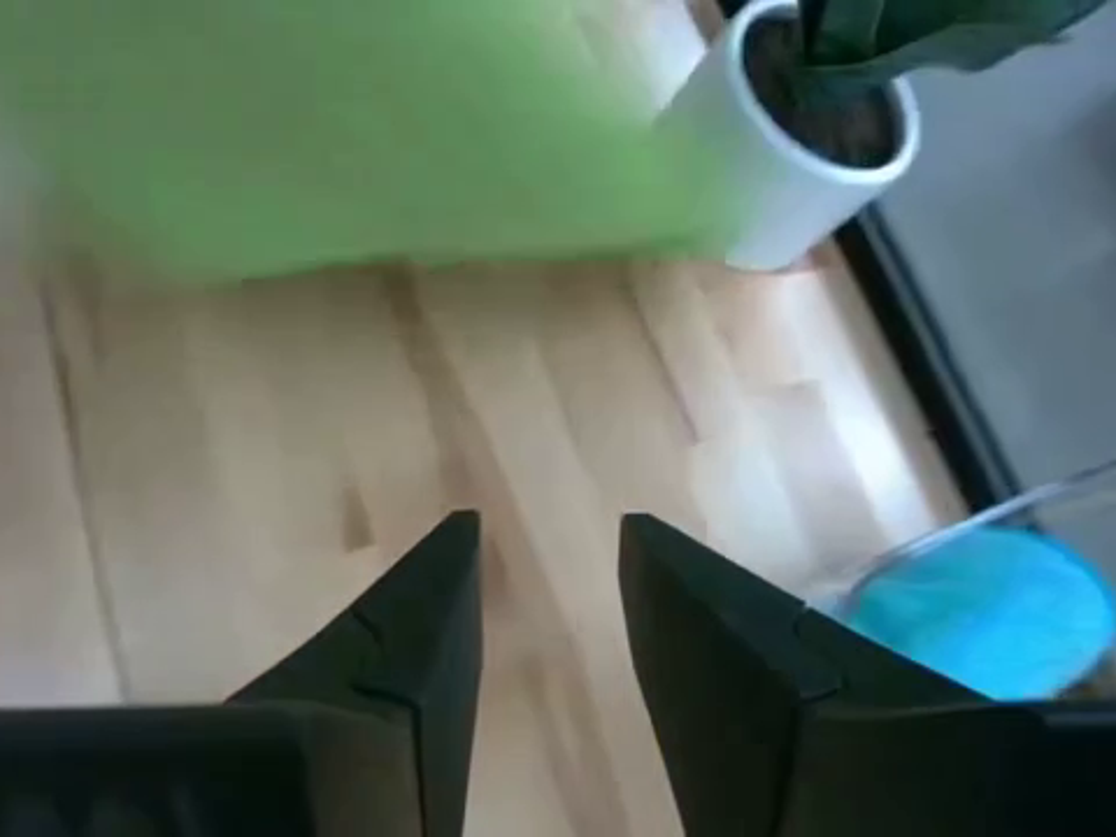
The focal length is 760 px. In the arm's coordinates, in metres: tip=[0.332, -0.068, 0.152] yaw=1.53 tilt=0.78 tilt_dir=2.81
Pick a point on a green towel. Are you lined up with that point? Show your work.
Green towel: pixel (273, 136)
Where the gripper would land if lowered straight down: (400, 644)
Error right in the picture: about -0.063 m
Error up in the picture: about 0.199 m
Picture right, in the arm's axes = (cos(yaw), sin(yaw)) = (cos(1.53), sin(1.53)) = (0.041, 0.999)
Picture up, in the arm's axes = (-sin(yaw), cos(yaw)) = (-0.999, 0.041)
Move = error right * picture right + error up * picture up = -0.063 * (0.041, 0.999) + 0.199 * (-0.999, 0.041) = (-0.201, -0.055) m
Target = tip + move = (0.332, -0.068) + (-0.201, -0.055) = (0.131, -0.123) m
Length of the move = sqrt((-0.201)^2 + (-0.055)^2) = 0.208 m
Lined up (within 0.02 m)? 0.208 >= 0.02, so no
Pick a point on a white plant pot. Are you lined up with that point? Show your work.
White plant pot: pixel (798, 194)
Where the gripper would land if lowered straight down: (400, 644)
Error right in the picture: about 0.149 m
Error up in the picture: about 0.177 m
Picture right, in the arm's axes = (cos(yaw), sin(yaw)) = (cos(1.53), sin(1.53)) = (0.041, 0.999)
Picture up, in the arm's axes = (-sin(yaw), cos(yaw)) = (-0.999, 0.041)
Move = error right * picture right + error up * picture up = 0.149 * (0.041, 0.999) + 0.177 * (-0.999, 0.041) = (-0.171, 0.156) m
Target = tip + move = (0.332, -0.068) + (-0.171, 0.156) = (0.161, 0.088) m
Length of the move = sqrt((-0.171)^2 + 0.156^2) = 0.231 m
Lined up (within 0.02 m)? 0.231 >= 0.02, so no
